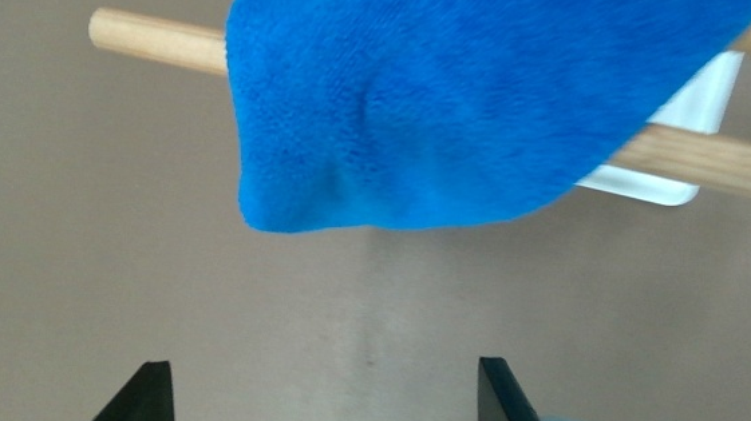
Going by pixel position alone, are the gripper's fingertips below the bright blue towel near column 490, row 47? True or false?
true

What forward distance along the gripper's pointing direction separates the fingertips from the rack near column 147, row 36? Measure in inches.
0.7 inches

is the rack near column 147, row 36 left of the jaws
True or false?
true

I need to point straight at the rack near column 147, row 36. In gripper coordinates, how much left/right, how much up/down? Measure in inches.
left: 2.4 inches, up: 4.2 inches

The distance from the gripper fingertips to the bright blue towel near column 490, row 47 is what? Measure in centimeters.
10.9 centimeters

